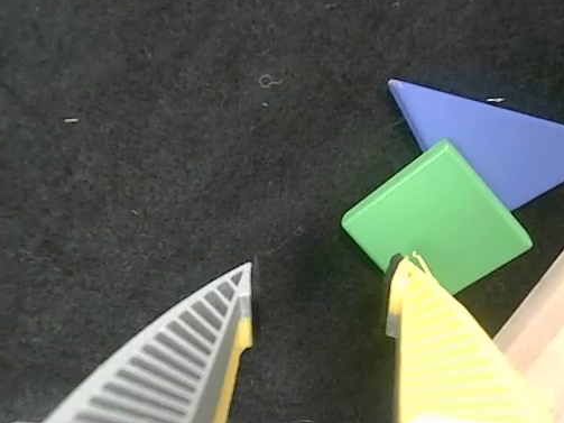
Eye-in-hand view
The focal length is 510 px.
Could you check which is nearer to the camera, the spot at column 100, row 421 or the spot at column 511, row 91?
[A] the spot at column 100, row 421
[B] the spot at column 511, row 91
Answer: [A] the spot at column 100, row 421
From this vantage point, how far off is the green square located at column 436, row 221?
[A] 91 mm
[B] 137 mm
[C] 60 mm
[D] 206 mm
Answer: [B] 137 mm
what is distance of the spot at column 546, row 296 to the camera
[A] 218 mm
[B] 103 mm
[C] 150 mm
Answer: [C] 150 mm
How far does the spot at column 30, row 412 lie from the point of view of this shot?
[A] 233 mm
[B] 155 mm
Answer: [B] 155 mm
In this picture, how far from the camera is the spot at column 431, row 29?
[A] 136 mm
[B] 59 mm
[C] 89 mm
Answer: [A] 136 mm
